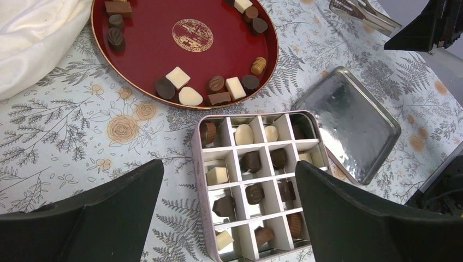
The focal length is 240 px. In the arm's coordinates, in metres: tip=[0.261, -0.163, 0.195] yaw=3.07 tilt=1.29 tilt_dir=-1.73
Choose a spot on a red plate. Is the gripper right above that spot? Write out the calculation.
Red plate: pixel (217, 49)
Going straight down, the gripper lands at: (190, 199)
Offset right in the image ≈ 0.026 m
Offset up in the image ≈ 0.252 m
Image right, in the arm's axes = (cos(yaw), sin(yaw)) = (cos(3.07), sin(3.07)) = (-0.997, 0.072)
Image up, in the arm's axes = (-sin(yaw), cos(yaw)) = (-0.072, -0.997)
Move = offset right * image right + offset up * image up = 0.026 * (-0.997, 0.072) + 0.252 * (-0.072, -0.997) = (-0.044, -0.249) m
Target = tip + move = (0.261, -0.163) + (-0.044, -0.249) = (0.217, -0.412) m
Length of the move = sqrt((-0.044)^2 + (-0.249)^2) = 0.253 m
Lined up (within 0.02 m)? 0.253 >= 0.02, so no
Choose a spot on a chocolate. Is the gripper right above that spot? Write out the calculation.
Chocolate: pixel (224, 204)
Going straight down, the gripper lands at: (190, 199)
Offset right in the image ≈ 0.041 m
Offset up in the image ≈ -0.007 m
Image right, in the arm's axes = (cos(yaw), sin(yaw)) = (cos(3.07), sin(3.07)) = (-0.997, 0.072)
Image up, in the arm's axes = (-sin(yaw), cos(yaw)) = (-0.072, -0.997)
Move = offset right * image right + offset up * image up = 0.041 * (-0.997, 0.072) + (-0.007) * (-0.072, -0.997) = (-0.040, 0.010) m
Target = tip + move = (0.261, -0.163) + (-0.040, 0.010) = (0.221, -0.153) m
Length of the move = sqrt((-0.040)^2 + 0.010^2) = 0.041 m
Lined up (within 0.02 m)? 0.041 >= 0.02, so no
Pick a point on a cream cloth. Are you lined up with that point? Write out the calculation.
Cream cloth: pixel (42, 24)
Going straight down, the gripper lands at: (190, 199)
Offset right in the image ≈ -0.208 m
Offset up in the image ≈ 0.202 m
Image right, in the arm's axes = (cos(yaw), sin(yaw)) = (cos(3.07), sin(3.07)) = (-0.997, 0.072)
Image up, in the arm's axes = (-sin(yaw), cos(yaw)) = (-0.072, -0.997)
Move = offset right * image right + offset up * image up = -0.208 * (-0.997, 0.072) + 0.202 * (-0.072, -0.997) = (0.193, -0.216) m
Target = tip + move = (0.261, -0.163) + (0.193, -0.216) = (0.454, -0.379) m
Length of the move = sqrt(0.193^2 + (-0.216)^2) = 0.290 m
Lined up (within 0.02 m)? 0.290 >= 0.02, so no
